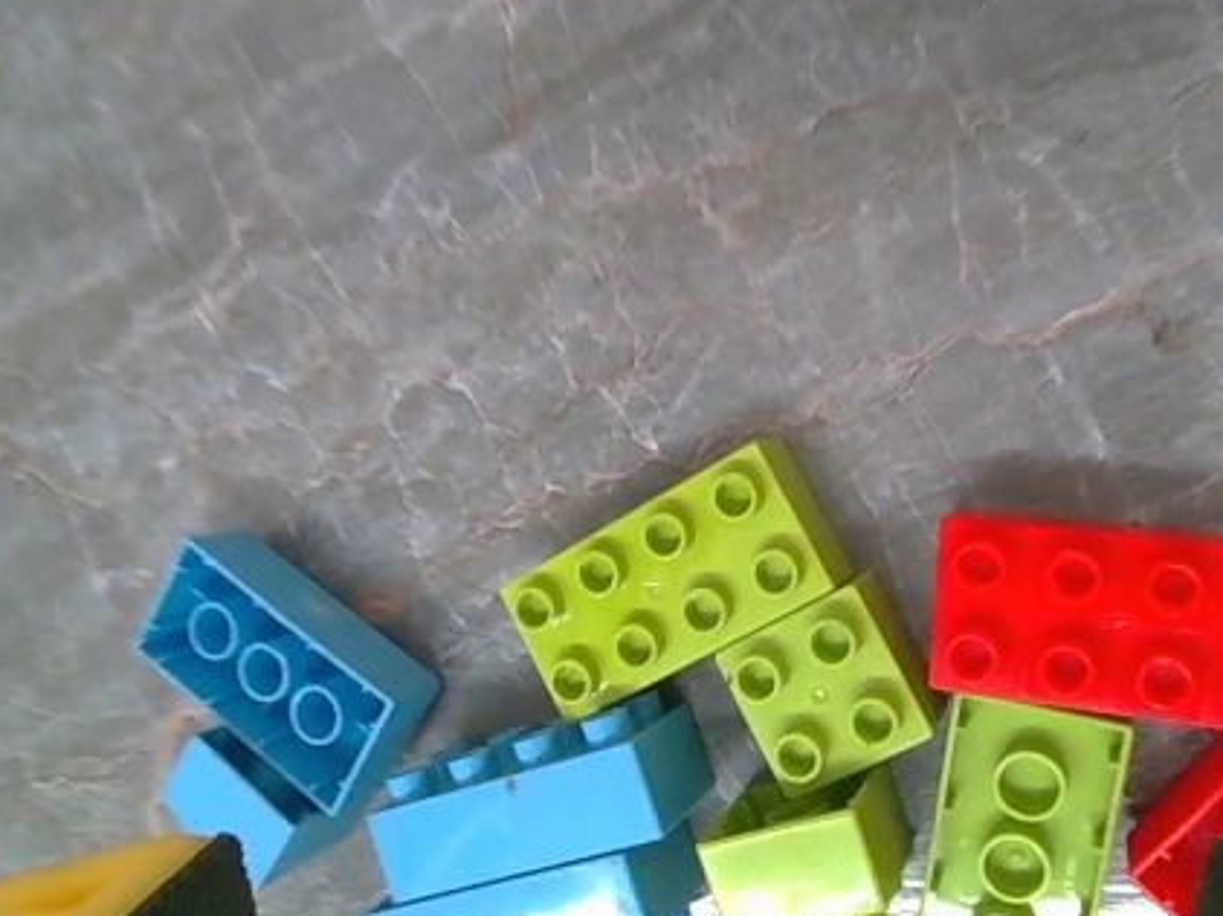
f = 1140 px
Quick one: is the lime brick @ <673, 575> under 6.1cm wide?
Yes
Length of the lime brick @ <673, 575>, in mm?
~66mm
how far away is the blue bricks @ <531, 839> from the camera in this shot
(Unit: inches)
~8.7in
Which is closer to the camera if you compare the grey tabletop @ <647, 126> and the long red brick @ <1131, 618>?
The long red brick
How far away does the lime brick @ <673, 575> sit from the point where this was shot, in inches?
~8.7in
